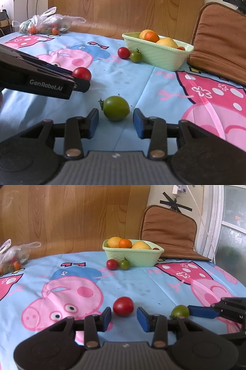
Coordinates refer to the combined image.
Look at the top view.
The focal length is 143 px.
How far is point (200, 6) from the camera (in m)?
0.38
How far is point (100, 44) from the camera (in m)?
0.43
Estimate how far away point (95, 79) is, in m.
0.24
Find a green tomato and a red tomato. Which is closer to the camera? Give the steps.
Green tomato: pixel (116, 110), depth ≈ 14.2 cm
Red tomato: pixel (81, 74), depth ≈ 20.7 cm
Compare the depths: 14.2 < 20.7
Closer: green tomato
